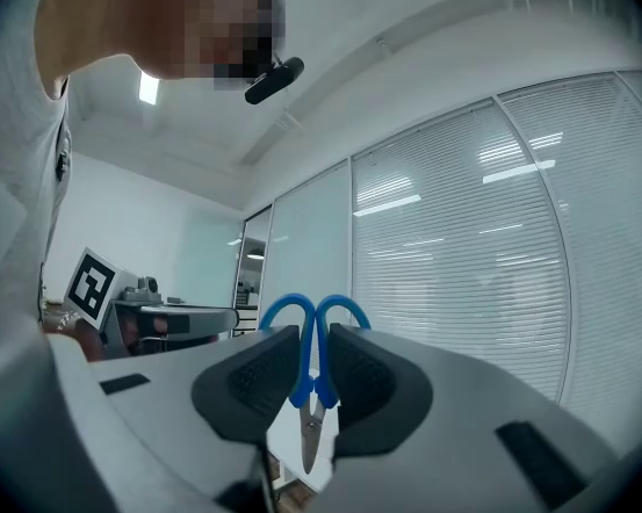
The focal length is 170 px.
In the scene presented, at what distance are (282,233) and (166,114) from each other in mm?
2441

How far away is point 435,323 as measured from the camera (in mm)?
724

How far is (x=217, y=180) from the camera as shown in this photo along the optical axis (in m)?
2.207

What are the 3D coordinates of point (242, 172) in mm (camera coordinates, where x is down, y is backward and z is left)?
(-1366, -2508, 1288)

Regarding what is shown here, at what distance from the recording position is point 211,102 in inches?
59.31

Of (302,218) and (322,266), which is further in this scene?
(302,218)

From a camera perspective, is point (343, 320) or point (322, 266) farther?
point (322, 266)

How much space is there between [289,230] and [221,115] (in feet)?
6.347

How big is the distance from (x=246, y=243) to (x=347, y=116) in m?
2.092

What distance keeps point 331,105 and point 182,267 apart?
2.651 m

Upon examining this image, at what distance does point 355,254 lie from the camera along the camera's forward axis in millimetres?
1103

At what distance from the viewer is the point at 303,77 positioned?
1.306 meters

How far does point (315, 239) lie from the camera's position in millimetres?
1361

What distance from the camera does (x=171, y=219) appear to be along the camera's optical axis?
1745 mm

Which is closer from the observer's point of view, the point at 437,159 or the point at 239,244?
the point at 437,159

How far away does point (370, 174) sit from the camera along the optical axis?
1.136m

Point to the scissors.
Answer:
(312, 333)

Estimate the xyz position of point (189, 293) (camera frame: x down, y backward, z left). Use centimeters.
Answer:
(49.2, -187.9, 164.0)
